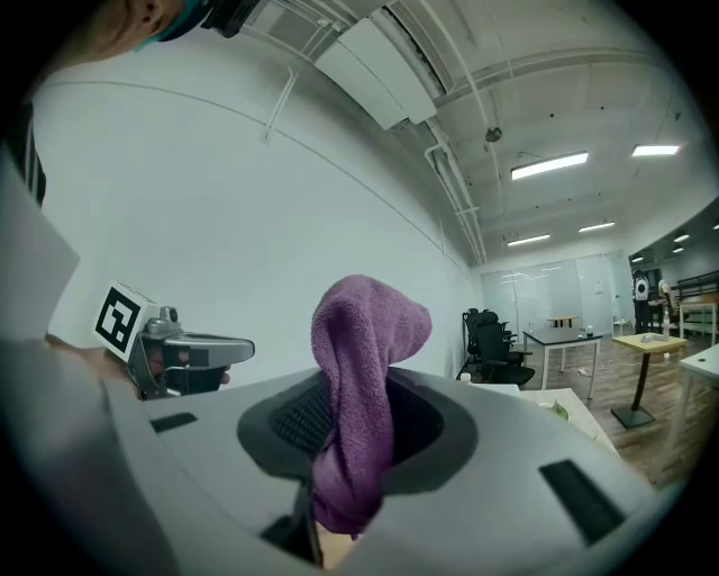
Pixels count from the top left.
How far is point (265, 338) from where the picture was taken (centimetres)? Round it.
56 cm

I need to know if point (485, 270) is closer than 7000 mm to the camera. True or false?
true

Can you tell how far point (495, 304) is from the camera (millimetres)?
4457 mm

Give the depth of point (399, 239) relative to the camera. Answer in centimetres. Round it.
146 cm

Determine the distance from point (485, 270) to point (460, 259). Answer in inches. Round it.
73 in

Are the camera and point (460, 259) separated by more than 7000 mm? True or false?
false

